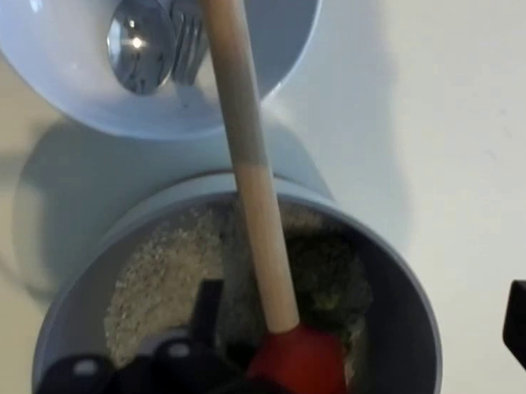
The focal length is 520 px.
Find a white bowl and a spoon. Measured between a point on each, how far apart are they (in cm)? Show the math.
White bowl: pixel (46, 18), depth: about 28.8 cm
Spoon: pixel (140, 31), depth: about 29.9 cm
Difference across the image: about 5.0 cm
Depth difference = 29.9 - 28.8 = 1.1 cm
Distance = sqrt(difference across the image^2 + depth difference^2) = sqrt(5.0^2 + 1.1^2) = 5.1 cm
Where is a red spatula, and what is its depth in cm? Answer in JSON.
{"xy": [299, 358], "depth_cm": 29.3}
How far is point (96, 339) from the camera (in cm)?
32.7
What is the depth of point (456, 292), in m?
0.389
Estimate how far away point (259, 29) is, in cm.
31.2
